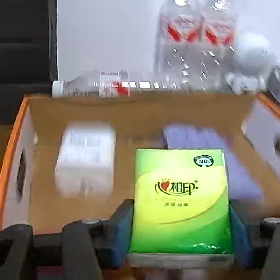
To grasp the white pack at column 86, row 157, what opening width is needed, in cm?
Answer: 6.3
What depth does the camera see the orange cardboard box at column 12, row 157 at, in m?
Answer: 0.273
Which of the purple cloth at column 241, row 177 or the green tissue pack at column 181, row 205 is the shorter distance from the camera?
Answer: green tissue pack
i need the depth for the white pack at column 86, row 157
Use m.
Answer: 0.337
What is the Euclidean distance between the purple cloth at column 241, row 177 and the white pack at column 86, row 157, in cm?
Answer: 18.9
